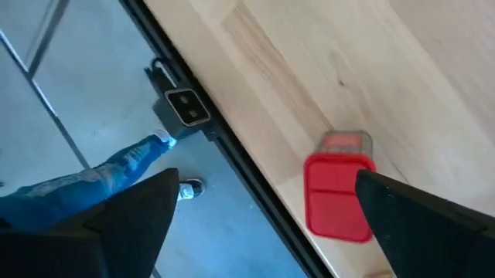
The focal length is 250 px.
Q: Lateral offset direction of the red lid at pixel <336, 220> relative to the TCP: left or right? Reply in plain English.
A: To grasp the red lid at pixel <336, 220>, the jaws have to slide right.
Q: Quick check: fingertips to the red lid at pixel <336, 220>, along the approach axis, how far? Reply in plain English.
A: Projected onto the approach axis, the distance from the fingertips to the red lid at pixel <336, 220> comes to 0.050 meters.
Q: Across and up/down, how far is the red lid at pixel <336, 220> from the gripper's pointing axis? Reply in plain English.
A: In the gripper's own frame, pointing the fingers straight at the red lid at pixel <336, 220> calls for a shift of 0.053 meters to the right and 0.063 meters down.
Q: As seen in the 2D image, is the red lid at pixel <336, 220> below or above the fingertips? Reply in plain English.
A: The red lid at pixel <336, 220> appears below the fingertips in the 2D image.
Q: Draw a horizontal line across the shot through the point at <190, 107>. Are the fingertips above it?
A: No.
